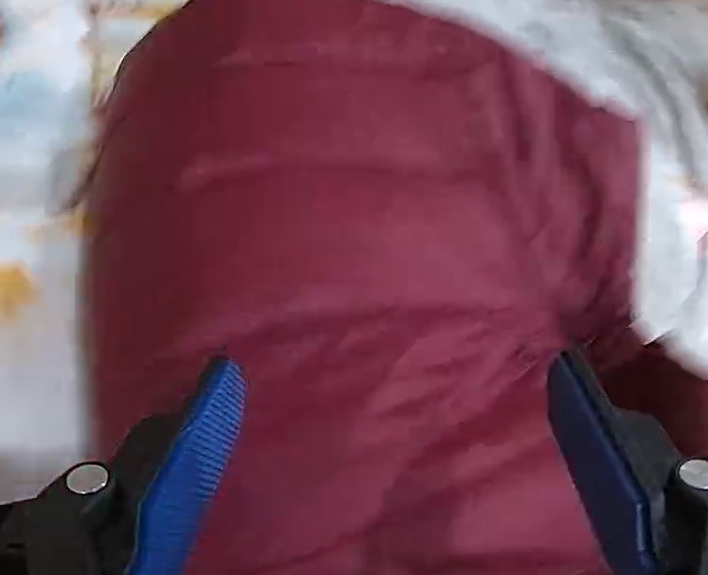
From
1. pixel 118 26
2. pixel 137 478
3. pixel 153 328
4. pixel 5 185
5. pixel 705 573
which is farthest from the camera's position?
pixel 118 26

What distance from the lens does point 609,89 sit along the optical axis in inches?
23.05

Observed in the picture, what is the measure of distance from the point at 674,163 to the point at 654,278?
246 millimetres

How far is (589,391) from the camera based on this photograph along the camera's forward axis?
0.094 m

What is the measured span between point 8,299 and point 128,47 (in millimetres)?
207

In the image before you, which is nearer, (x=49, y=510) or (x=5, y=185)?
(x=49, y=510)

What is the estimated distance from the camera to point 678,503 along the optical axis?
0.229 feet

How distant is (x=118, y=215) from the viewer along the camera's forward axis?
223 mm

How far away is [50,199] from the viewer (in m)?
0.260

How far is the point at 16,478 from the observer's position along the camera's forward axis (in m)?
0.180

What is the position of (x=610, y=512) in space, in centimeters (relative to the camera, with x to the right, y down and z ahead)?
(3.8, 3.5, 7.9)

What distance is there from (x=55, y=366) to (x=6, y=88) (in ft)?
0.593

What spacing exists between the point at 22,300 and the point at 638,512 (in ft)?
0.780

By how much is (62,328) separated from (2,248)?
5.0 centimetres

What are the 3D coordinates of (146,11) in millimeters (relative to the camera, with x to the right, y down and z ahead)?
(-150, -189, 364)

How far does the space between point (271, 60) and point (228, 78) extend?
20 millimetres

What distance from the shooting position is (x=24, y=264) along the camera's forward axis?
9.20 inches

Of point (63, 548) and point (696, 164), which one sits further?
point (696, 164)

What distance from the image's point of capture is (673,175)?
1.890 feet

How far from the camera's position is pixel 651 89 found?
0.608 metres

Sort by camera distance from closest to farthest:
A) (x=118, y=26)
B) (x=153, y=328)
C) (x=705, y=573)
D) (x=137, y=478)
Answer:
1. (x=705, y=573)
2. (x=137, y=478)
3. (x=153, y=328)
4. (x=118, y=26)

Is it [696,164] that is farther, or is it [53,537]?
[696,164]

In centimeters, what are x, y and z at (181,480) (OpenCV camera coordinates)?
(-2.7, 3.1, 8.7)
